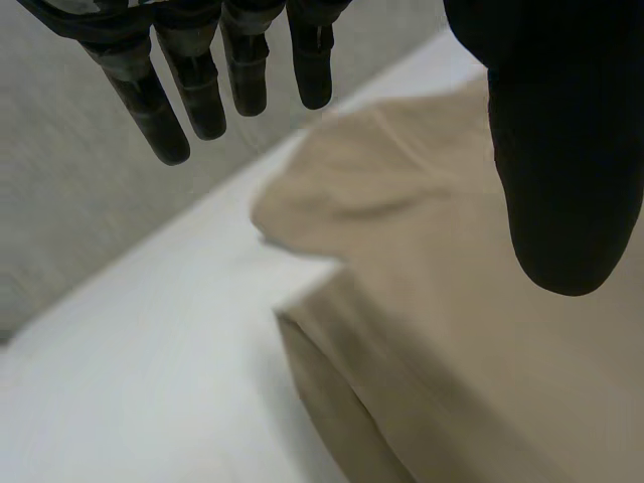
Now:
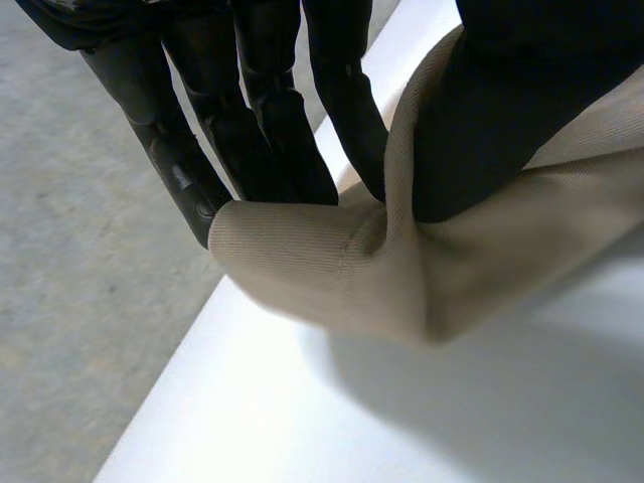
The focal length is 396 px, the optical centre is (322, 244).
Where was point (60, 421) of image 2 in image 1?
[82, 239]
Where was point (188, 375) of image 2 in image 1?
[167, 243]
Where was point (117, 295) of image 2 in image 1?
[140, 180]
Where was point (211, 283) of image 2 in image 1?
[199, 196]
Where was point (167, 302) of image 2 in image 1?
[168, 196]
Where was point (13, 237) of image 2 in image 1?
[94, 123]
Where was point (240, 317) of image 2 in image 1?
[208, 223]
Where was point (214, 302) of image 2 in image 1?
[197, 208]
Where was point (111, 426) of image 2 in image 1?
[108, 255]
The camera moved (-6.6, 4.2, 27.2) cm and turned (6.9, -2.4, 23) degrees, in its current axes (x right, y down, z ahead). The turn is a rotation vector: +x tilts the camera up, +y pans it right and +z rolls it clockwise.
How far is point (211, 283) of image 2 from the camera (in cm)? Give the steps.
In image 1: (199, 196)
Lens distortion: small
Corrected for the turn = (199, 196) rotated by (-6.9, 2.4, -23) degrees = (217, 291)
Shift in y = 291 − 283 = 8 px, too small to triangulate
Depth by eye ≈ 49.9 cm
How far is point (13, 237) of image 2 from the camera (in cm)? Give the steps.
In image 1: (94, 123)
Lens distortion: small
Corrected for the turn = (94, 123) rotated by (-6.9, 2.4, -23) degrees = (100, 265)
Shift in x = 100 − 13 = 87 px
Pixels from centre = 100 − 322 = -222 px
Depth = (focal length × move right − pixels from centre × move ahead) / shift = (396 × (-6.6) − (-222) × 27.2) / 87 = (-2613.6 − (-6038.4)) / 87 = 3424.8 / 87 = 39.4 cm
